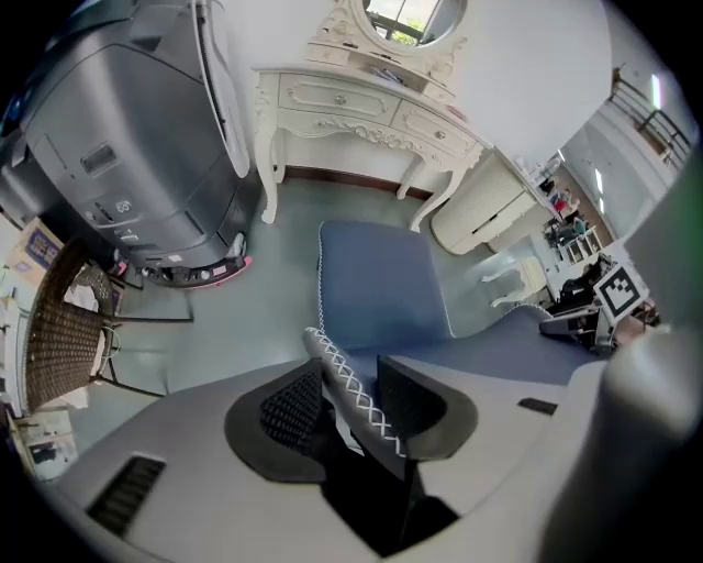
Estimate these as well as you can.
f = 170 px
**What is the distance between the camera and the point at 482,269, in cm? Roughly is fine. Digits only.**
128

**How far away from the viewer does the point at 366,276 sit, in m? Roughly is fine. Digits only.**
0.44

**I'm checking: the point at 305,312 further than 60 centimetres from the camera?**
yep

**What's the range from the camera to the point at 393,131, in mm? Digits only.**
516

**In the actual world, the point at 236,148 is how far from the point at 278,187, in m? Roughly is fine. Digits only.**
0.51

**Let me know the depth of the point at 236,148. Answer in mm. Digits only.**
525

